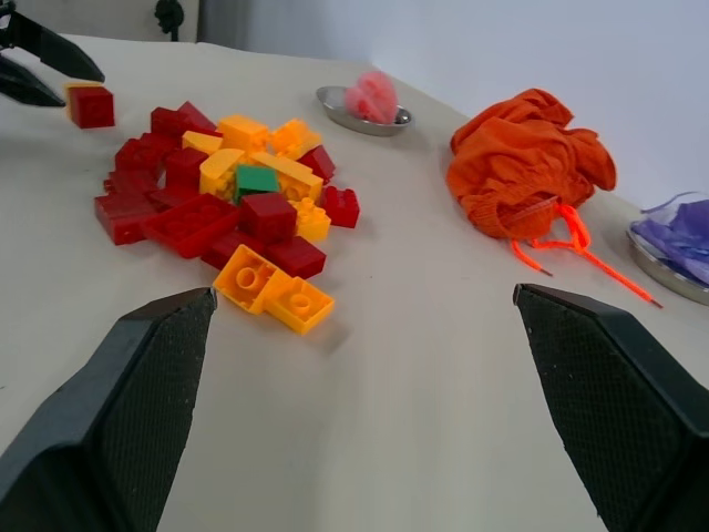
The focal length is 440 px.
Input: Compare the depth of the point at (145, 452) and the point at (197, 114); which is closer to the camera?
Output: The point at (145, 452).
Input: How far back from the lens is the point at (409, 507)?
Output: 0.187 m.
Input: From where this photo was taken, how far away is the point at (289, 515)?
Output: 0.173 m.
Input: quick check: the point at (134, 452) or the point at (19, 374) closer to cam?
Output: The point at (134, 452).
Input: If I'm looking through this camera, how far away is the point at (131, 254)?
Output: 0.270 m.
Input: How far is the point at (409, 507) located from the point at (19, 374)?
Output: 0.184 m.
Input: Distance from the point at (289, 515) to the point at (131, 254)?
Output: 0.184 m.
